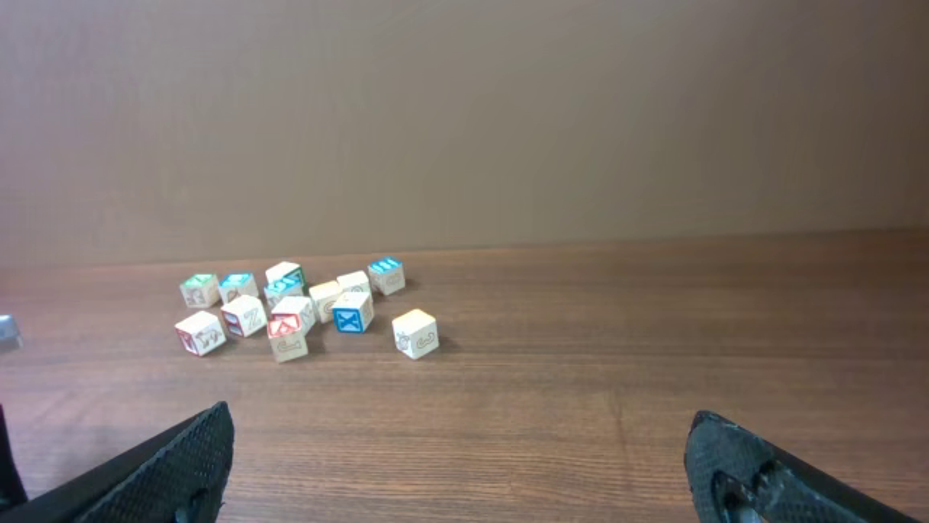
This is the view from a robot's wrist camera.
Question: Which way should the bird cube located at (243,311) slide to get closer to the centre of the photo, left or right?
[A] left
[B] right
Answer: [B]

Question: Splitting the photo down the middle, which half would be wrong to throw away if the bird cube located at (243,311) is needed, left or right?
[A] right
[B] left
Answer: [B]

